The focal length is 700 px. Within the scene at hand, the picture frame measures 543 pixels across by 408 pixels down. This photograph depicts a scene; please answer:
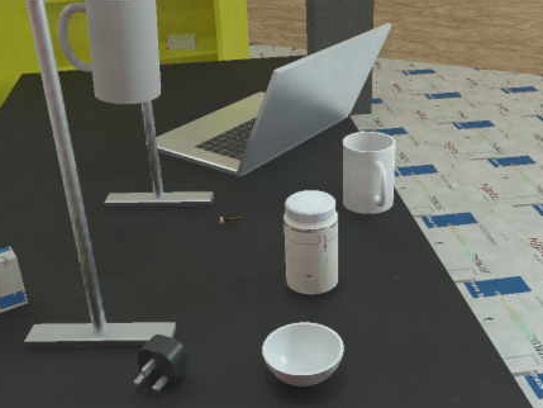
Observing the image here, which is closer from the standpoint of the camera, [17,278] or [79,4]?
[79,4]

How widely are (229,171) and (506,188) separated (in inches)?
60.49

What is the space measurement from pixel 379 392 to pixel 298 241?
0.655ft

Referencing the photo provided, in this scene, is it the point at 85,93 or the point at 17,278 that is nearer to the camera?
the point at 17,278

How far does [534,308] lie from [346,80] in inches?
36.60

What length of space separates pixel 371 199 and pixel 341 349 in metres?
0.35

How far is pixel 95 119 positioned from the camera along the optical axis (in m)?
1.41

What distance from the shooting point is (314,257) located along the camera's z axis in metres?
0.81

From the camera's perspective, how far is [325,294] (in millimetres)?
846

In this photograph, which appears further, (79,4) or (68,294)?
(68,294)

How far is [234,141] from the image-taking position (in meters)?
1.25

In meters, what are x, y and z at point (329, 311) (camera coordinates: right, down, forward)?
(0.068, 0.125, 0.816)

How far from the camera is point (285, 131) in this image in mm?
1170

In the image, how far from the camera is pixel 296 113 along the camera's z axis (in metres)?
1.16

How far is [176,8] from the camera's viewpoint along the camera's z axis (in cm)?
212.7

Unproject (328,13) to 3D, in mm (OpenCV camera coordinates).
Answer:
(235, -785, 2873)

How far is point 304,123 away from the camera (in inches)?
47.79
